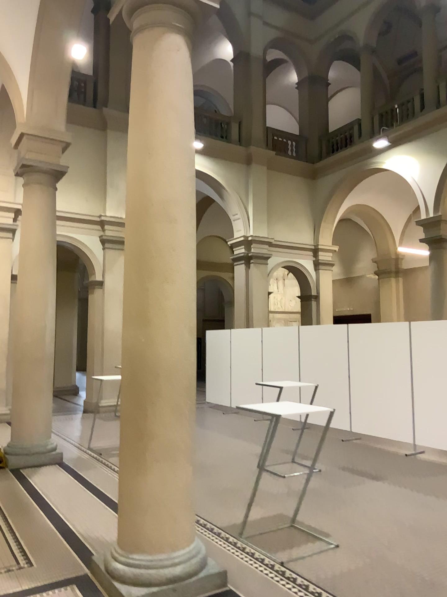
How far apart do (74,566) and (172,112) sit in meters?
3.37

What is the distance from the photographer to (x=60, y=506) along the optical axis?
192 inches

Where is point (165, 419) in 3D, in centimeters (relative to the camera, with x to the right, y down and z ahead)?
(-38, 85, 331)

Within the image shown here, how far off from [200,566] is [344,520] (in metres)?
1.76

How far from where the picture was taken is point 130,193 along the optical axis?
355 cm

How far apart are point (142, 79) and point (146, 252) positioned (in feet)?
4.33

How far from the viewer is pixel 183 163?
349cm

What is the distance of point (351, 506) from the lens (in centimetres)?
482

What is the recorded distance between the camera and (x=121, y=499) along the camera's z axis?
3363 mm

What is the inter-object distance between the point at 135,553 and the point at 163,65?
11.1 ft

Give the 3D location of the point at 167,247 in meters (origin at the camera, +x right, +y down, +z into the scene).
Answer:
(-0.38, -0.31, 3.41)

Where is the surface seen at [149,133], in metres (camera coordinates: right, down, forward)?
(-0.53, -1.13, 3.54)

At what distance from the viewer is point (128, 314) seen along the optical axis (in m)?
3.47

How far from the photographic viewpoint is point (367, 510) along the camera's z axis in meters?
4.69

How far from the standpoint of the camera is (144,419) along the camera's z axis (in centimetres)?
332

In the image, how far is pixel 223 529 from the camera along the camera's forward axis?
14.1 feet

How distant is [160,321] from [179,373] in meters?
0.37
